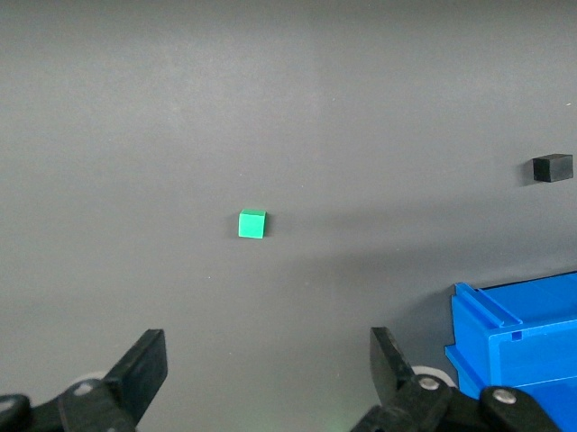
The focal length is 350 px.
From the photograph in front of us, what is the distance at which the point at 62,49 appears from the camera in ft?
1.62

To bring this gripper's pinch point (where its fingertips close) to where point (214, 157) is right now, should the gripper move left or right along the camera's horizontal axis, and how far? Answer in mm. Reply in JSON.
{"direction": "left", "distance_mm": 107}

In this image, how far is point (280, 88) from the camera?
0.51 metres

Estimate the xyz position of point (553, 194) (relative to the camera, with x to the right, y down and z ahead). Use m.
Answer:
(0.416, -0.040, 0.550)

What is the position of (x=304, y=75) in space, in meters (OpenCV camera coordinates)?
(0.019, -0.211, 0.507)

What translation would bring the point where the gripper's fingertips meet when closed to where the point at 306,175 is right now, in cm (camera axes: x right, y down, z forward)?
(3.3, -13.1, 37.5)

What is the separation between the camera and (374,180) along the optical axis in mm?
542

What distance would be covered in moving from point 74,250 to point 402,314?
0.55 m

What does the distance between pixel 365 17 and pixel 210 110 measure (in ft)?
0.85

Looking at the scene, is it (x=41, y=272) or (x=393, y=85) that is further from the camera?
(x=41, y=272)

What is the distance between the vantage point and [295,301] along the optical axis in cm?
58.5

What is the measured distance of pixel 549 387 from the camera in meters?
0.61

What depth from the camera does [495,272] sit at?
577mm

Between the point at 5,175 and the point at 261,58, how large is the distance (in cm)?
42.8

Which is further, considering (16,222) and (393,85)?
(16,222)

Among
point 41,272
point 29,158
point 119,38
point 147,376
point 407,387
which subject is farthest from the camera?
point 41,272

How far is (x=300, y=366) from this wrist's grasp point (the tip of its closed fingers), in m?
0.49

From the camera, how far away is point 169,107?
0.51 metres

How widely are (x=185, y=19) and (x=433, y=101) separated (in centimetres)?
37.7

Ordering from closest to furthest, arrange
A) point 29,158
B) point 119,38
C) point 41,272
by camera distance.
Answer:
point 119,38, point 29,158, point 41,272

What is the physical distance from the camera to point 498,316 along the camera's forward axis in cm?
47.3

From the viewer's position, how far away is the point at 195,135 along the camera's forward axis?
1.718ft

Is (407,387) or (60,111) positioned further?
(60,111)

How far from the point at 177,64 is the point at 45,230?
336mm

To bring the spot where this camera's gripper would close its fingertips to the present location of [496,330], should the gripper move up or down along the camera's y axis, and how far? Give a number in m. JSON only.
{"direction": "down", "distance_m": 0.083}

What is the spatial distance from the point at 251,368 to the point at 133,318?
0.22m

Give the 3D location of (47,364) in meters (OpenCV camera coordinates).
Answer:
(-0.424, 0.251, 0.602)
